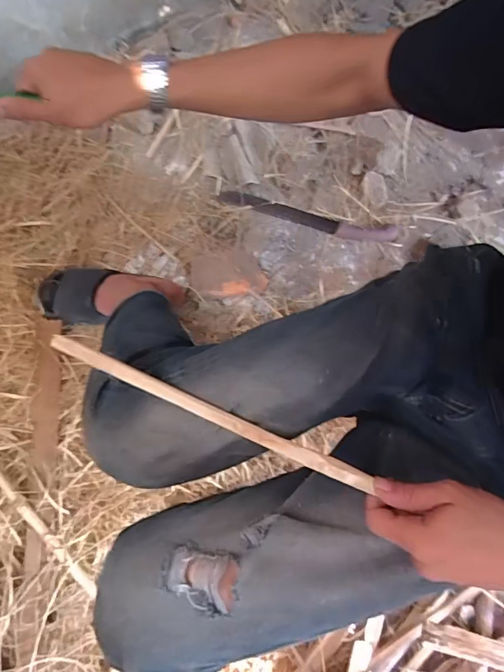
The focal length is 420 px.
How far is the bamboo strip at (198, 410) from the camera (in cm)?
37.6
